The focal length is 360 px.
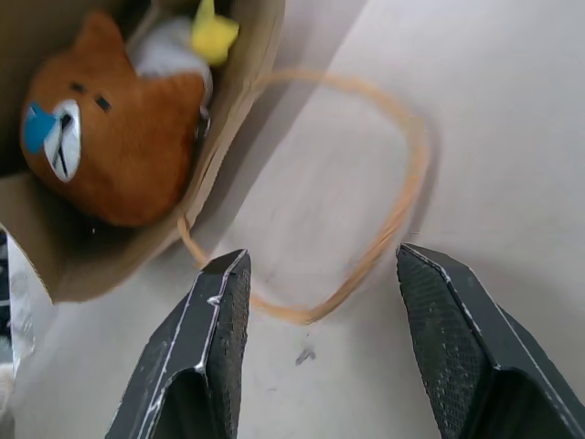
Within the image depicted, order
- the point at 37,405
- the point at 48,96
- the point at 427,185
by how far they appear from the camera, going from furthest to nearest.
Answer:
the point at 37,405, the point at 48,96, the point at 427,185

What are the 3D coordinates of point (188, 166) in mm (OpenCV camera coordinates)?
(-46, -25, 168)

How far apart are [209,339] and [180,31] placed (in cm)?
16.6

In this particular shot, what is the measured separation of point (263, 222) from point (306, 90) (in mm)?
64

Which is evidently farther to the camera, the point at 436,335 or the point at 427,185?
the point at 427,185

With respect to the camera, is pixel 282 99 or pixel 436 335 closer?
pixel 436 335

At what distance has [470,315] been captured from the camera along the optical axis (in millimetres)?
66

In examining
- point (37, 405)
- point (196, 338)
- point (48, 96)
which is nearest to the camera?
point (196, 338)

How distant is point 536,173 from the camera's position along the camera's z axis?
0.094 metres

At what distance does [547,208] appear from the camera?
8.9 cm

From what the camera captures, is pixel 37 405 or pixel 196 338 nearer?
pixel 196 338

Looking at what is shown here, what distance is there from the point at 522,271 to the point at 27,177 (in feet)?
0.680

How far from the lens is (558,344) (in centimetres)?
7.4

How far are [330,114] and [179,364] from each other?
4.60 inches

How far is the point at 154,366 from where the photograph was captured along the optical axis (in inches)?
2.39

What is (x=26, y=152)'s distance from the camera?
0.168 meters

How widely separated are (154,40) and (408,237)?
15.3cm

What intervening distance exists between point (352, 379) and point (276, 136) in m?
0.109

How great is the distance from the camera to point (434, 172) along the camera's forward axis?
0.359 ft

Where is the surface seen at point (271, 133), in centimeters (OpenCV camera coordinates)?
(-0.7, -4.0, 17.0)

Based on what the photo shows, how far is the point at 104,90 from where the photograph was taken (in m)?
0.153

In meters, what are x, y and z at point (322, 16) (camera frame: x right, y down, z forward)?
(0.017, -0.100, 0.175)

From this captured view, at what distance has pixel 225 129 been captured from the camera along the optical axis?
0.159 m
